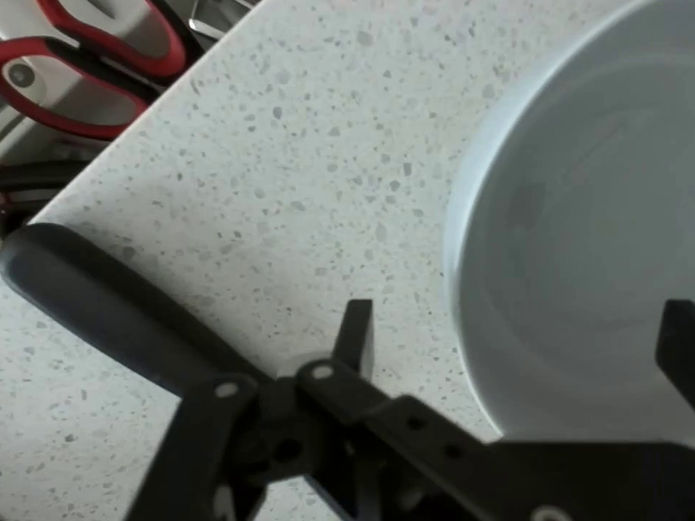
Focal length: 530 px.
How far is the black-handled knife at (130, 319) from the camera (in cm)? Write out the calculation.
Actual size: about 2.9 cm
Edge pixels: (107, 354), (154, 286)
Size in pixels = sqrt((154 - 107)^2 + (354 - 286)^2) = 83 px
Depth = focal length * actual size / size in pixels = 530 * 2.9 / 83 = 18.5 cm
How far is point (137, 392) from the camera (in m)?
0.222
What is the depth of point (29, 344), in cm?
20.9
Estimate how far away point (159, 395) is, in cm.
22.4
